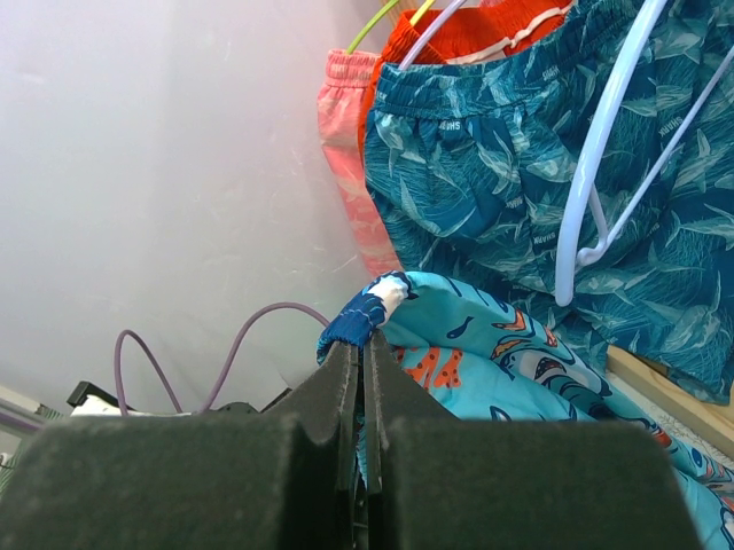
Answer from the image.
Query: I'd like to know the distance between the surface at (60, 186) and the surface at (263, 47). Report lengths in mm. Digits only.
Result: 351
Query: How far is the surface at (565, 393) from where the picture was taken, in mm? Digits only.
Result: 212
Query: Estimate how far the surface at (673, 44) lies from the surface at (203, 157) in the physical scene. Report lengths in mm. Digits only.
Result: 607
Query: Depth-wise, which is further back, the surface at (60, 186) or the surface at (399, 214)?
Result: surface at (60, 186)
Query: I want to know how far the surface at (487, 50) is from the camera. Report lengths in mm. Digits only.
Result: 514
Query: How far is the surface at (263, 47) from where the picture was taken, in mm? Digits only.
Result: 655
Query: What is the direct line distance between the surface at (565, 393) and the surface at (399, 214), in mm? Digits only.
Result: 334
